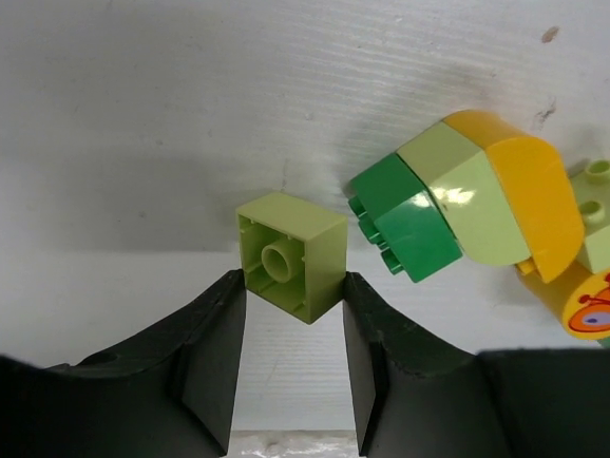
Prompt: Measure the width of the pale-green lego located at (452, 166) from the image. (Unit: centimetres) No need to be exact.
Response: roughly 2 centimetres

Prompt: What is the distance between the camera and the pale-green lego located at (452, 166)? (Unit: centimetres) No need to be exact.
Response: roughly 12 centimetres

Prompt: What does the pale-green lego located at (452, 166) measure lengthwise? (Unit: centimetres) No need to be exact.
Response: roughly 5 centimetres

